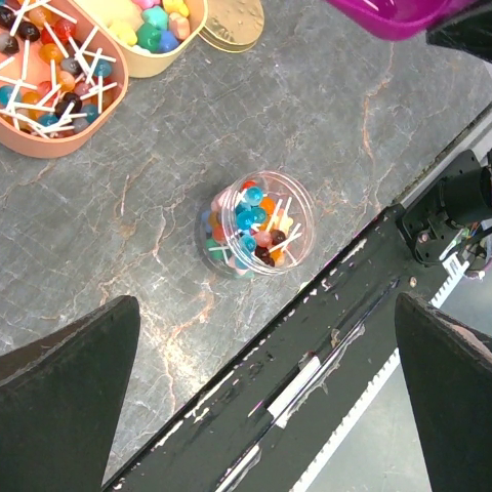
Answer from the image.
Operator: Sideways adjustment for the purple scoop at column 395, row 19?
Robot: 0.091 m to the right.
